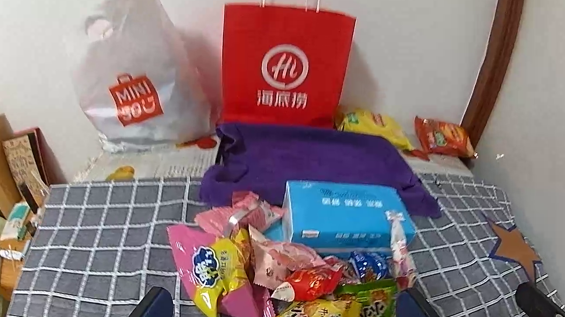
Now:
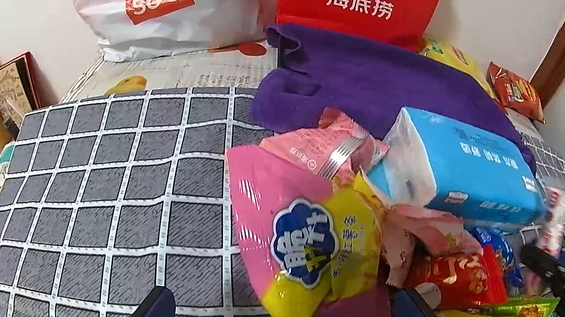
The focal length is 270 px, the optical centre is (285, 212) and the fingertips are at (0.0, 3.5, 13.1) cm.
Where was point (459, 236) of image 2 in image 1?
[303, 256]
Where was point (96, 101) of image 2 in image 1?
[102, 184]
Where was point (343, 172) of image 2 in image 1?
[234, 230]
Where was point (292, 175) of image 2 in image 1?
[198, 236]
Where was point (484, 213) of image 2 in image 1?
[345, 242]
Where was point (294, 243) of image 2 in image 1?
[203, 268]
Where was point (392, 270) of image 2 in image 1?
[258, 276]
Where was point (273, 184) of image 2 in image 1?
[190, 241]
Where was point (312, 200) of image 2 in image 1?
[205, 245]
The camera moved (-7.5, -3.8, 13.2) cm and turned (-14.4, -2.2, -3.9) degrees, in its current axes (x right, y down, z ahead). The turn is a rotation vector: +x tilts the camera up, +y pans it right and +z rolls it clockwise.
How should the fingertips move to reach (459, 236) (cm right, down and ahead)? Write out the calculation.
Match in image 1: (303, 256)
Lens distortion: too large to triangulate
Depth: about 14.4 cm
Right of the camera: about 11.0 cm
Down from the camera: about 1.5 cm
From the fingertips = (right, down, depth) - fingertips = (11.0, 1.5, 14.4) - (0.0, 3.5, 13.1) = (11.0, -2.0, 1.3) cm
Is that point where the fingertips would close? no
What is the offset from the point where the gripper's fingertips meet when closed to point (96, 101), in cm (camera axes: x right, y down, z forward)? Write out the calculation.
Match in image 1: (102, 184)
Lens distortion: noticeable, but triangulation still works here
Without the rotation = (102, 184) rotated by (14.4, 2.2, 3.9) degrees = (110, 101)
Disparity in x = 110 - 96 = 14 px
Pixels from centre = 110 - 285 = -175 px
Depth = (focal length * move right - pixels from centre * move ahead) / disparity = (270 * (-7.5) - (-175) * 13.2) / 14 = (-2025 - (-2310)) / 14 = 285 / 14 = 20.4 cm
Right of the camera: about -18.8 cm
Down from the camera: about -11.1 cm
From the fingertips = (right, down, depth) - fingertips = (-18.8, -11.1, 20.4) - (0.0, 3.5, 13.1) = (-18.8, -14.6, 7.3) cm
Is that point where the fingertips would close? no
